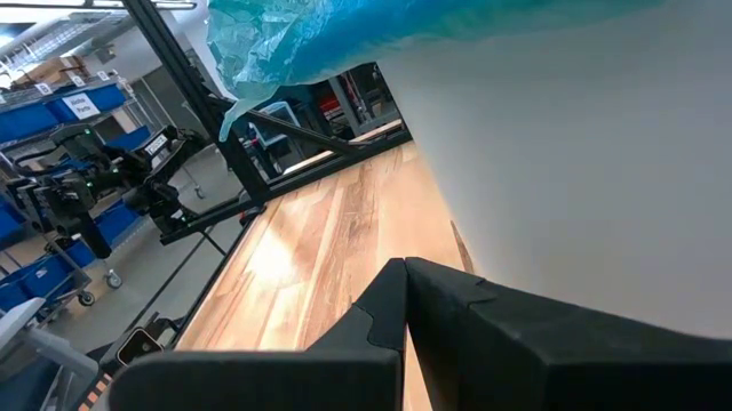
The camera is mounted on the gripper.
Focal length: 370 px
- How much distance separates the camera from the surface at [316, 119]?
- 2677 millimeters
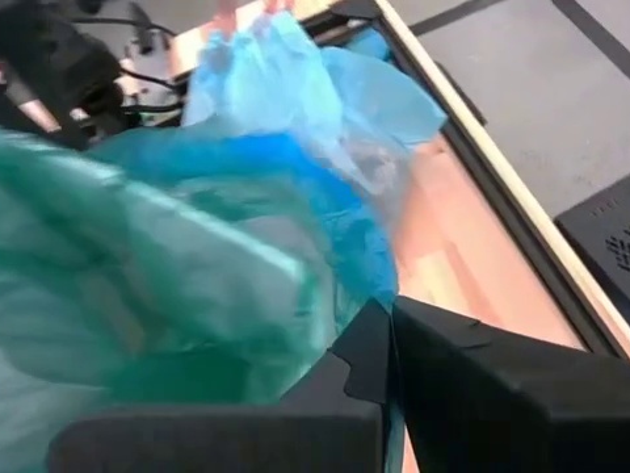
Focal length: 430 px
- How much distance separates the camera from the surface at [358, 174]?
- 365 millimeters
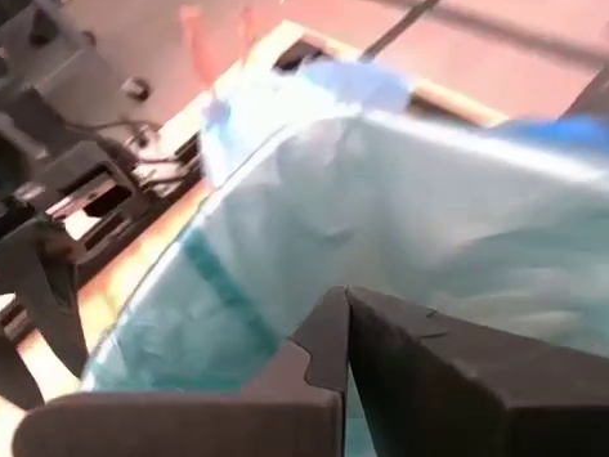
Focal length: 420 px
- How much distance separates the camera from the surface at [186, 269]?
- 194 millimeters
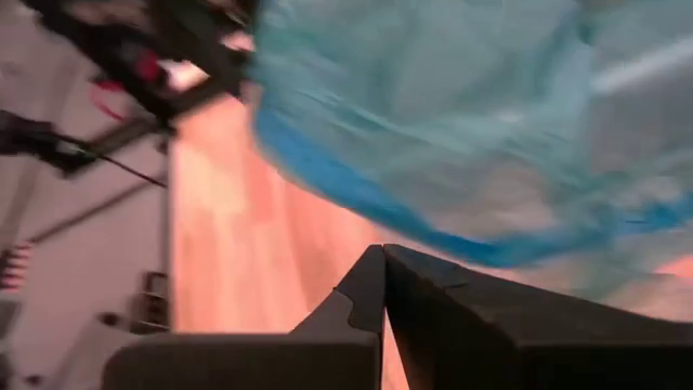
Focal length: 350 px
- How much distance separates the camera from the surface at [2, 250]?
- 2108 millimeters
